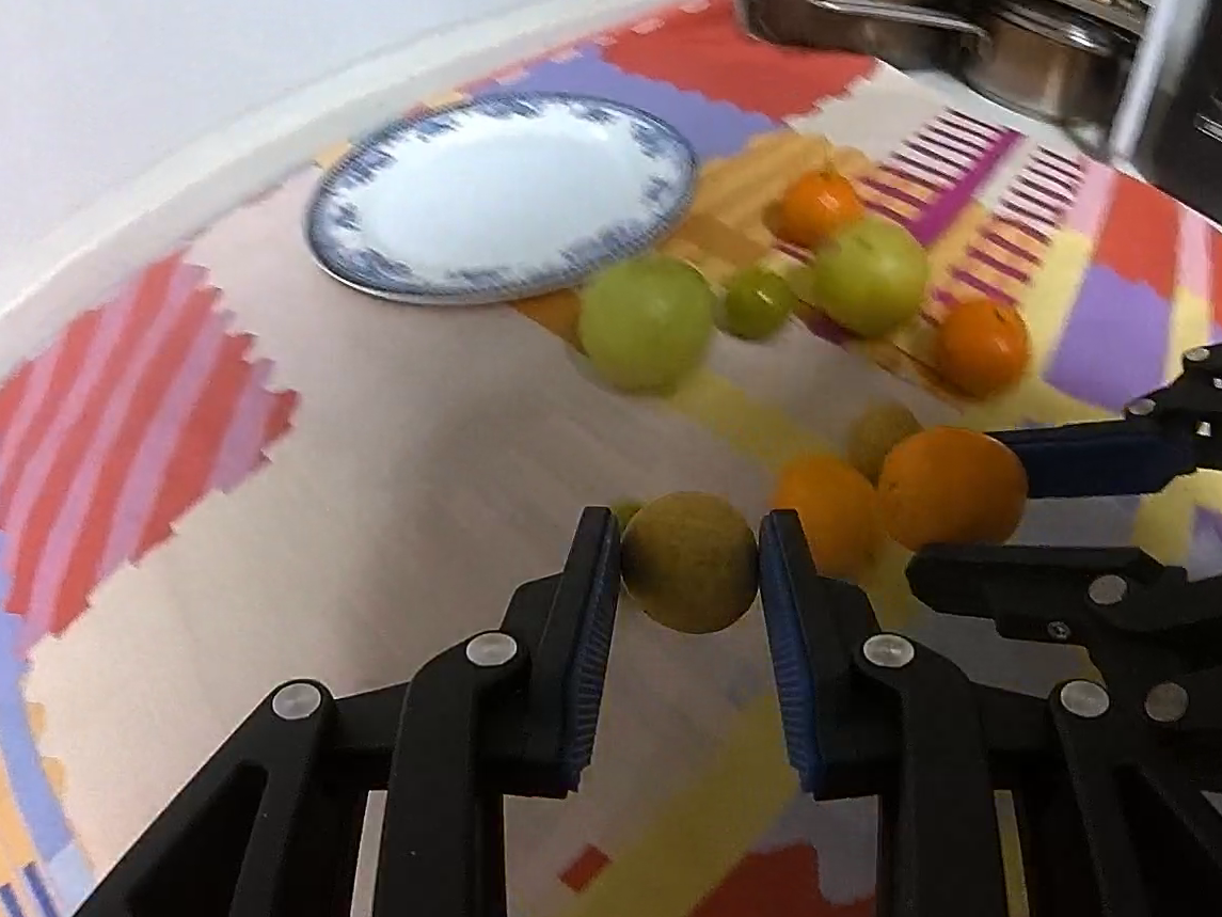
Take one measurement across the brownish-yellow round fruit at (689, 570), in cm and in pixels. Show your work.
Physical span ≈ 2.7 cm
Edges: (689, 492), (689, 632)
Apparent span = 632 - 492 = 140 px
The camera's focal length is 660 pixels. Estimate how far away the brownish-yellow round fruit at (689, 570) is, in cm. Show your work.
Distance from the camera = focal length × physical span / apparent span = 660 × 2.7 / 140 = 12.7 cm
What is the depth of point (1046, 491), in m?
0.144
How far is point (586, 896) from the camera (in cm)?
12.6
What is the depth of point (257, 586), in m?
0.180
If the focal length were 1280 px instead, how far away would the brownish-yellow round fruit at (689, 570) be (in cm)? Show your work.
Distance from the camera = focal length × physical span / apparent span = 1280 × 2.7 / 140 = 24.7 cm
